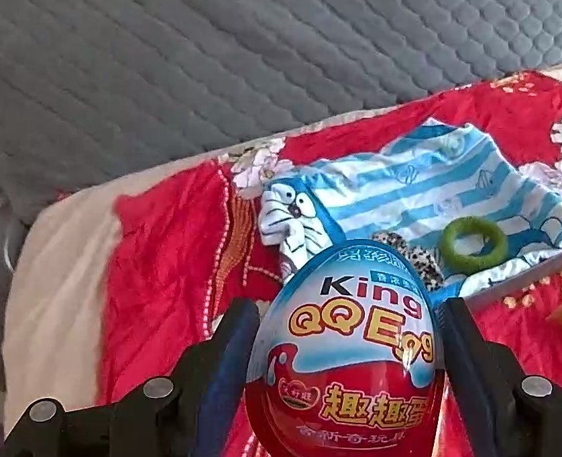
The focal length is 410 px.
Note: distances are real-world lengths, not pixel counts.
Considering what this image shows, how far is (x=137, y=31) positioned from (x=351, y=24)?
0.353 meters

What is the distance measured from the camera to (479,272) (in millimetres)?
394

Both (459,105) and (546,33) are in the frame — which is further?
(546,33)

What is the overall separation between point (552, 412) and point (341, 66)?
68.6 cm

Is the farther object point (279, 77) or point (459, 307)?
point (279, 77)

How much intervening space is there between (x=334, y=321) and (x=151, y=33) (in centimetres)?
63.2

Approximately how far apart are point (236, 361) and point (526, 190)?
0.444 m

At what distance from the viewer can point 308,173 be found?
527 mm

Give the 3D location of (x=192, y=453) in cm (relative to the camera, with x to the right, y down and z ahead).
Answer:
(-1.8, 4.1, 6.8)

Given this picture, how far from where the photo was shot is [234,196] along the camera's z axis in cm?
57.6

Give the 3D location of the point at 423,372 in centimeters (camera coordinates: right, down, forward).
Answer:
(3.2, 3.4, 8.7)

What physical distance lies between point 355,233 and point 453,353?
413mm

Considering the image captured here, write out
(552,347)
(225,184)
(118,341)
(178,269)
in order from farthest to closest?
(225,184)
(178,269)
(118,341)
(552,347)

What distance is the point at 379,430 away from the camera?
0.082m

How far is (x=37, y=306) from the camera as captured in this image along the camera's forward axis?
1.733 ft

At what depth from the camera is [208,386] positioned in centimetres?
8.1

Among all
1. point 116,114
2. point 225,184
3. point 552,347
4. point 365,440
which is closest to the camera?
point 365,440

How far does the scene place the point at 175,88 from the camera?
2.113 ft

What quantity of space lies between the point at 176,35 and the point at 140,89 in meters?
0.106

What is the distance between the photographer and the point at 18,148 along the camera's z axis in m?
0.640

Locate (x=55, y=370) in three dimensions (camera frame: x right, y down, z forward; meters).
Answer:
(-0.289, 0.179, 0.445)

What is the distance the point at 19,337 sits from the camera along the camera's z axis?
0.498 m

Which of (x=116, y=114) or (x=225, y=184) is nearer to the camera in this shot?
(x=225, y=184)
